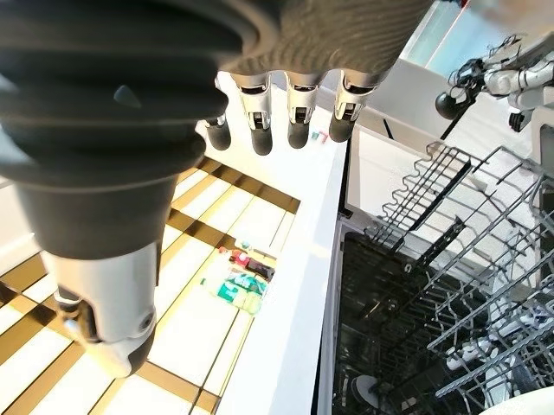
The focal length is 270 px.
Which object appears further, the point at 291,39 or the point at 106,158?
the point at 291,39

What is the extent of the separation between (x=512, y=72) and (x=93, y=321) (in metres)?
1.592

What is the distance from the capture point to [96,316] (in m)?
0.068

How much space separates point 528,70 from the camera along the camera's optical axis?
105.4cm

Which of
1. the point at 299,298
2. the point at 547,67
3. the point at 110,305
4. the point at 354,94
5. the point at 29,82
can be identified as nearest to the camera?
the point at 29,82

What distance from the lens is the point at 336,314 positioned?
0.453 meters

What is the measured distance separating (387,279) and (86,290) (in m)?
0.629

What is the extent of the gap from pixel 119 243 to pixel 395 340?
538mm

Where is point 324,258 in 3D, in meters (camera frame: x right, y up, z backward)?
(0.098, -0.061, -0.445)

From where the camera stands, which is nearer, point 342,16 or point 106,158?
point 106,158

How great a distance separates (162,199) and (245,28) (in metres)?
0.043

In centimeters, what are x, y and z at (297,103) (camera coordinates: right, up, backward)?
(1.9, 6.7, -15.7)

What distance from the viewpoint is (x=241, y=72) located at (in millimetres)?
100

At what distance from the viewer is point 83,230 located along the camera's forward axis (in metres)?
0.056

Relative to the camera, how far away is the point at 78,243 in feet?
0.186

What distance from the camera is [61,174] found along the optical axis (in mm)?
48

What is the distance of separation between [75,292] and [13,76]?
0.147ft

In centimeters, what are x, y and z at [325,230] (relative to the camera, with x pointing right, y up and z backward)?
(11.6, -1.8, -51.2)

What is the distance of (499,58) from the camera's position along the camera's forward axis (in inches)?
46.53

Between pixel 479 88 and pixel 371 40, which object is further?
pixel 479 88

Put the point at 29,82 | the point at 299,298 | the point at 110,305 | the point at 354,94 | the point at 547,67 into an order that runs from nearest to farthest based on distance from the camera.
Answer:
the point at 29,82
the point at 110,305
the point at 354,94
the point at 299,298
the point at 547,67

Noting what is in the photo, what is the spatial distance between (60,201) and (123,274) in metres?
0.021

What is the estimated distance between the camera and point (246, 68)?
92 millimetres
